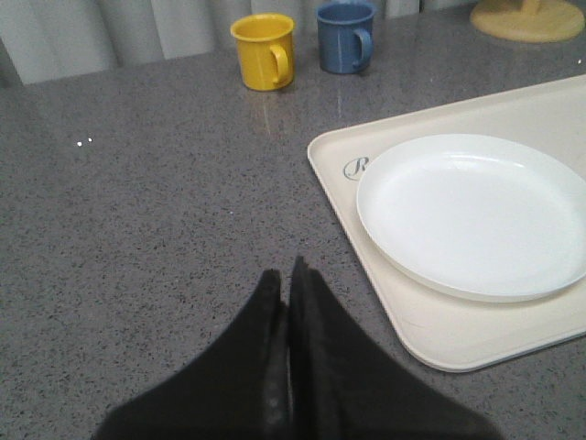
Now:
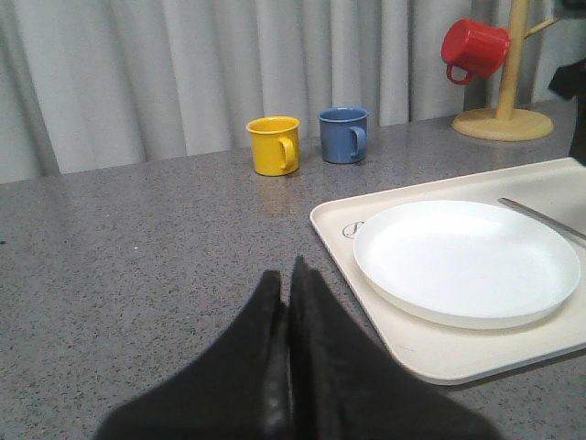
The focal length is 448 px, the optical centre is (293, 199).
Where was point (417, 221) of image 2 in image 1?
[428, 158]
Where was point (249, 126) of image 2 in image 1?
[234, 30]
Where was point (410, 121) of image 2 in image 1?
[421, 11]
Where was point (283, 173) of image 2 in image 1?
[276, 88]
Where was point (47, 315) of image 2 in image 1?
[23, 276]
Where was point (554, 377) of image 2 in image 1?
[569, 361]
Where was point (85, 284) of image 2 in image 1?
[62, 236]
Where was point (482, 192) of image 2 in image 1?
[501, 115]
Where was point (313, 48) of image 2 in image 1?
out of view
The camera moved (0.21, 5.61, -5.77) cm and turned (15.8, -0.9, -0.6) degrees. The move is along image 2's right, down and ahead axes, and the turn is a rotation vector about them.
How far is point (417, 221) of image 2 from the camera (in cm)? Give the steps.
Match in image 1: (428, 158)
Lens distortion: small
Corrected for the turn = (428, 158) rotated by (-15.8, 0.9, 0.6) degrees = (437, 284)
Parallax in y = 284 − 221 = 63 px
Pixels from centre = 284 − 199 = 85 px
Depth = (focal length × move down − pixels from centre × move ahead) ÷ parallax = (448 × 5.61 − 85 × (-5.77)) ÷ 63 = (2513.28 − (-490.45)) ÷ 63 = 3003.73 ÷ 63 = 47.7 cm
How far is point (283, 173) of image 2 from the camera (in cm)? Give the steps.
Match in image 1: (276, 88)
Lens distortion: small
Corrected for the turn = (276, 88) rotated by (-15.8, 0.9, 0.6) degrees = (284, 214)
Parallax in y = 214 − 173 = 41 px
Pixels from centre = 214 − 199 = 15 px
Depth = (focal length × move down − pixels from centre × move ahead) ÷ parallax = (448 × 5.61 − 15 × (-5.77)) ÷ 41 = (2513.28 − (-86.55)) ÷ 41 = 2599.83 ÷ 41 = 63.4 cm
